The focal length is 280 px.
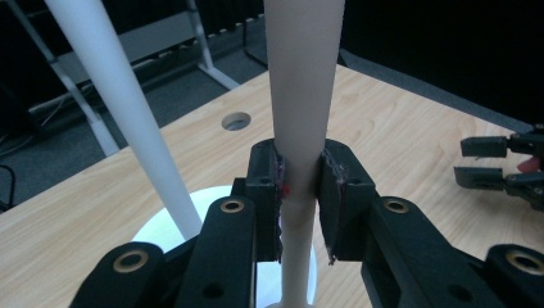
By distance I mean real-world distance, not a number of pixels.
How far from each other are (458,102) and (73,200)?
1.52 meters

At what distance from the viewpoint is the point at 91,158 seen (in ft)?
4.57

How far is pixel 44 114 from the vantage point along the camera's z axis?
1.71 m

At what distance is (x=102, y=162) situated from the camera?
1.422ft

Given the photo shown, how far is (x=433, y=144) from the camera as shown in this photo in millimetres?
385

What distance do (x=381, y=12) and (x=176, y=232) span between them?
4.696 ft

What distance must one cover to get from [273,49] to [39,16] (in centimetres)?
184.0

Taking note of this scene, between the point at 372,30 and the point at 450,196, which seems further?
the point at 372,30

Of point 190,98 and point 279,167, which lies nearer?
point 279,167

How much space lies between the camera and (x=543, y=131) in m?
0.28

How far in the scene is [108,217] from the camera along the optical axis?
35.5 centimetres

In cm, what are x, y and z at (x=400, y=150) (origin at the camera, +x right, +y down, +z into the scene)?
(17.7, -0.5, 38.3)

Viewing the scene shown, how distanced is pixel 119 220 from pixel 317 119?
35.3 cm

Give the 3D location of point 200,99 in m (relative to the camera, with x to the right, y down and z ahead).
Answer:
(-0.423, -0.326, 1.652)

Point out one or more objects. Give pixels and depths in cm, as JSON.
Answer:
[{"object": "pale spatula", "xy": [302, 96], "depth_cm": 7.5}]

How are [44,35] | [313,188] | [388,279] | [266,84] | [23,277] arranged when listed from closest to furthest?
1. [388,279]
2. [313,188]
3. [23,277]
4. [266,84]
5. [44,35]

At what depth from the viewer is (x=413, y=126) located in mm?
414

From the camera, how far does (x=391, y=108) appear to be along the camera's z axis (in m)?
0.45
